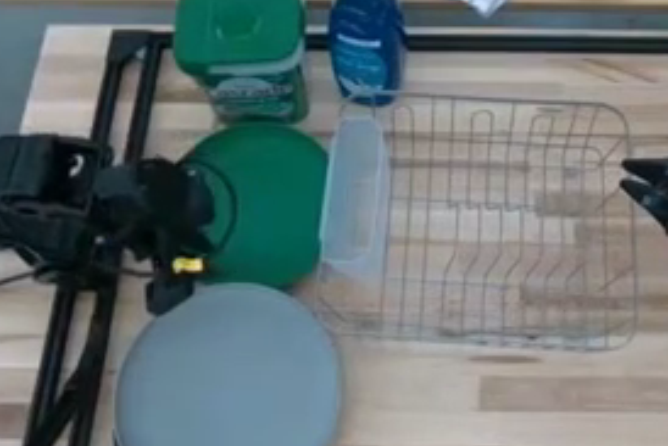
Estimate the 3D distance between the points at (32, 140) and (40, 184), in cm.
4.6
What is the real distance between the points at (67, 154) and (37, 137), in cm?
3.0
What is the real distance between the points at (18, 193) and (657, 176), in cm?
67.5
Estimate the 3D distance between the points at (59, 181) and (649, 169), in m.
0.63
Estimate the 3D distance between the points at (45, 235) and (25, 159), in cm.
19.7
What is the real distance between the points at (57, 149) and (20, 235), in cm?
21.0
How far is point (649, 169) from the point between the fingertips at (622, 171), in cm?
3.5
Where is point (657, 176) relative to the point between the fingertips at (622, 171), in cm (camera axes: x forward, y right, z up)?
1.6, 4.4, -0.6
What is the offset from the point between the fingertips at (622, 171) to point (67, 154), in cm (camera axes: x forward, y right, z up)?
-14.1, -57.3, 1.8
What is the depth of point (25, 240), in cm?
89.4
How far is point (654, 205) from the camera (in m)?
0.88
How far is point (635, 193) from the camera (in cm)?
87.8
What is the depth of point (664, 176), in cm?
90.8
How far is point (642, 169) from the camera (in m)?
0.90
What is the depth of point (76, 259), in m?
0.92
